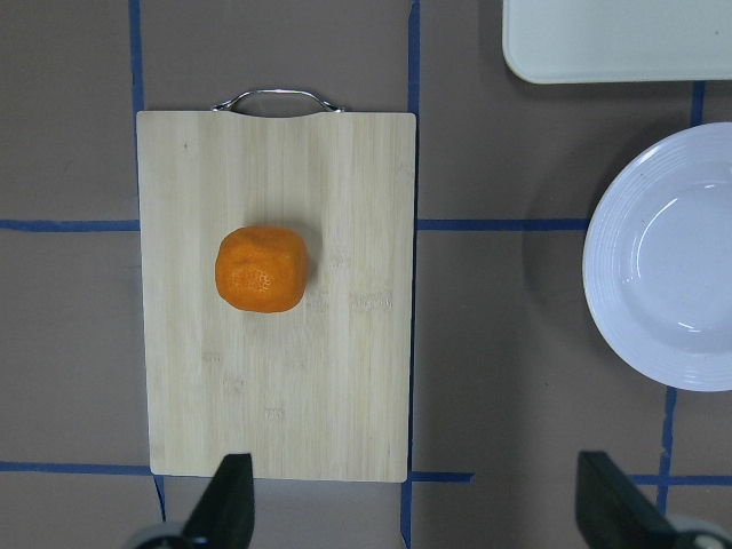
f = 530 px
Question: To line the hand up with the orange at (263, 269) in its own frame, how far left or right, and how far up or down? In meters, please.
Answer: The alignment correction needed for the orange at (263, 269) in the tool frame is 0.094 m to the left and 0.036 m up.

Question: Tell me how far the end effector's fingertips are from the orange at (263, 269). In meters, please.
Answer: Measured from the fingertips, the orange at (263, 269) is 0.274 m away.

